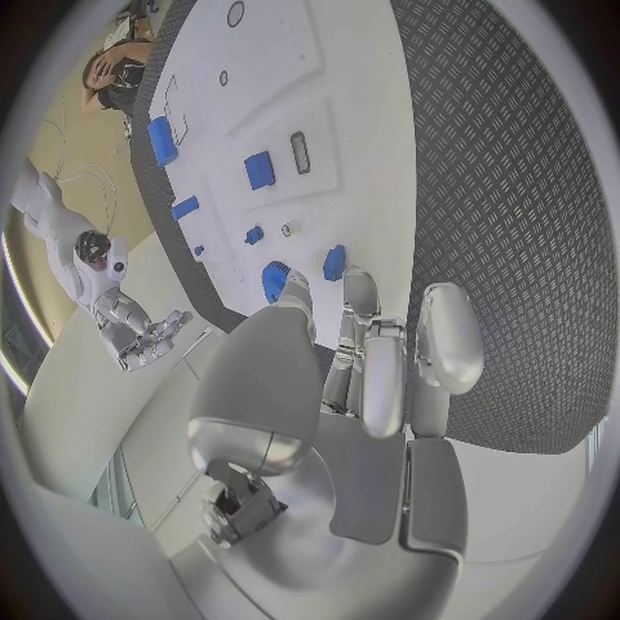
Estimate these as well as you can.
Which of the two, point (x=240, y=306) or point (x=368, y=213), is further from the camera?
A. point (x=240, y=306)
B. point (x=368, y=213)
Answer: A
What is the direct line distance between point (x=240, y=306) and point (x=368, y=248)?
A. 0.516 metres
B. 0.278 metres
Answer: B
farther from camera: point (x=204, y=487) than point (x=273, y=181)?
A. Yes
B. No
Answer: A
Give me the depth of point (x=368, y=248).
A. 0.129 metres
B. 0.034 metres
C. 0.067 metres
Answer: A
